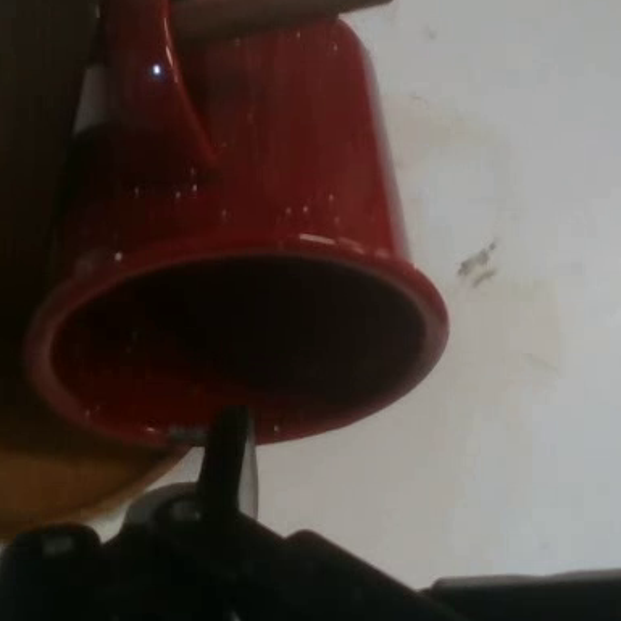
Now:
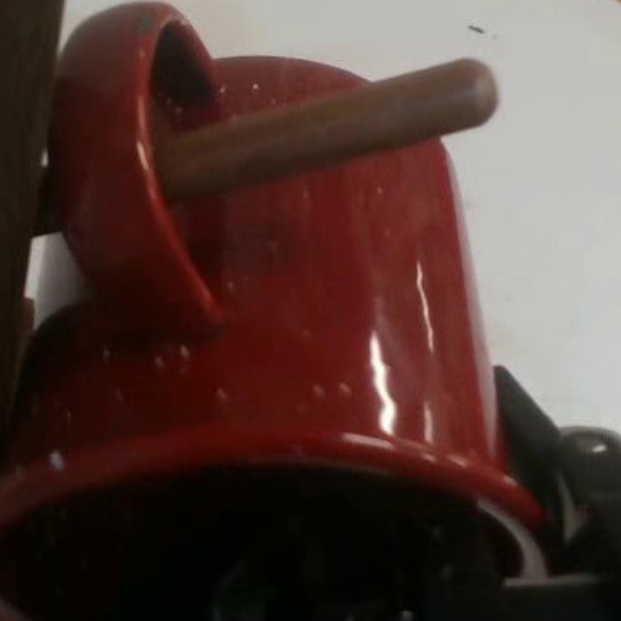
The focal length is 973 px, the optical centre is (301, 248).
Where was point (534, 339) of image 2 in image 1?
[481, 149]
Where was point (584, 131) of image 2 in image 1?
out of view
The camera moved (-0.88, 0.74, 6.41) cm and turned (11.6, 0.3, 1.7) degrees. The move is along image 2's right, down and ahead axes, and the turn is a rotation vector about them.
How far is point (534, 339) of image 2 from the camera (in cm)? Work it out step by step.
In image 1: (481, 149)
Lens distortion: small
With the camera's turn undone = (481, 149) rotated by (-11.6, -0.3, -1.7) degrees = (476, 341)
Shift in x = 476 − 534 = -58 px
Pixels from centre = 476 − 301 = 175 px
Depth = (focal length × move right − pixels from centre × move ahead) ÷ shift = (973 × (-0.88) − 175 × 6.41) ÷ (-58) = (-856.24 − 1121.75) ÷ (-58) = -1977.99 ÷ (-58) = 34.1 cm
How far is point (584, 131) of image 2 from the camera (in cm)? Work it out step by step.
In image 1: out of view, so can't triangulate
Depth by eye ≈ 43.4 cm
